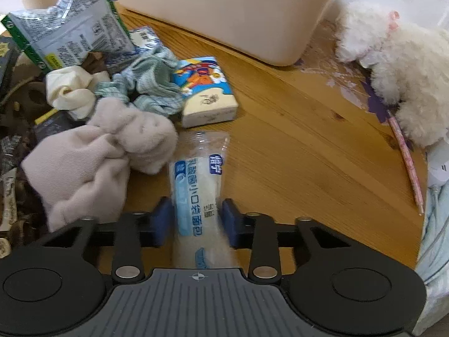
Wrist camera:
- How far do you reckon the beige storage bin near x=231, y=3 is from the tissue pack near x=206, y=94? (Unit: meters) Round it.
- ~0.09 m.
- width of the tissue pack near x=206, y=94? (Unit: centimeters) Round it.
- ~4 cm.
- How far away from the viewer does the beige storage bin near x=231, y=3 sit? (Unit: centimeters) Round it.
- ~18 cm.
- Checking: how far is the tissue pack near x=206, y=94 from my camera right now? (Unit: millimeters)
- ~179 mm.
